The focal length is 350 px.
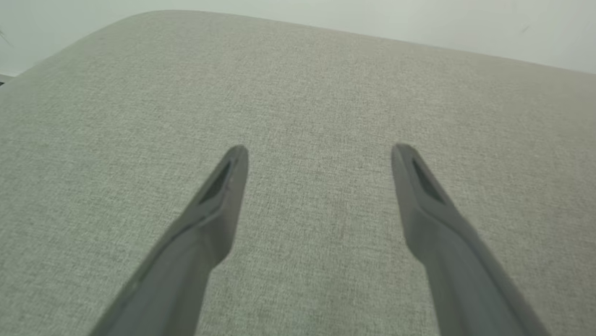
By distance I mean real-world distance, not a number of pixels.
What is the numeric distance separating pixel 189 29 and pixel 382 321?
1.256 ft

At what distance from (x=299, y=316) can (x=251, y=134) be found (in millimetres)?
132

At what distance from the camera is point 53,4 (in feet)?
2.20

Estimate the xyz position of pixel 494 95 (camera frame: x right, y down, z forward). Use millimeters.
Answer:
(187, -69, 320)

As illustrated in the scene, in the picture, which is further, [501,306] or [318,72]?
[318,72]

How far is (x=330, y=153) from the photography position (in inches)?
9.62

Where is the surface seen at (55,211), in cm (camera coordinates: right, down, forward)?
(-13.9, 2.5, 20.6)

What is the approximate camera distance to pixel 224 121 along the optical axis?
267 mm

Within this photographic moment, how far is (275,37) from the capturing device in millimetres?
402

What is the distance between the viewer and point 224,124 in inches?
10.36

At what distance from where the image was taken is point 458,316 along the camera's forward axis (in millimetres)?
66

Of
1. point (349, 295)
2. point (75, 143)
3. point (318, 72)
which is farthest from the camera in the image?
point (318, 72)

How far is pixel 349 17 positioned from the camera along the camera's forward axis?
1.947ft

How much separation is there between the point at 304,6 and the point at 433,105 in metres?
0.39

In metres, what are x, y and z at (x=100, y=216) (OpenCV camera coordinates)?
(-0.112, 0.027, 0.205)

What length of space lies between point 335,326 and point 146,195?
0.433 feet

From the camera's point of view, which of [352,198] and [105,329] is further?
[352,198]

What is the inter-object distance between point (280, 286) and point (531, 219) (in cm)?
16.1

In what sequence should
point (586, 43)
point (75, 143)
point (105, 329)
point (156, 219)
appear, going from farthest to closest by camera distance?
point (586, 43) > point (75, 143) > point (156, 219) > point (105, 329)

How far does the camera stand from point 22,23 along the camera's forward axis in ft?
2.33

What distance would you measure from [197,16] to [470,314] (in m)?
0.48

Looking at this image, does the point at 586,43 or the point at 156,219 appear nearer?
the point at 156,219

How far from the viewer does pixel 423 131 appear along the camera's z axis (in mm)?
267
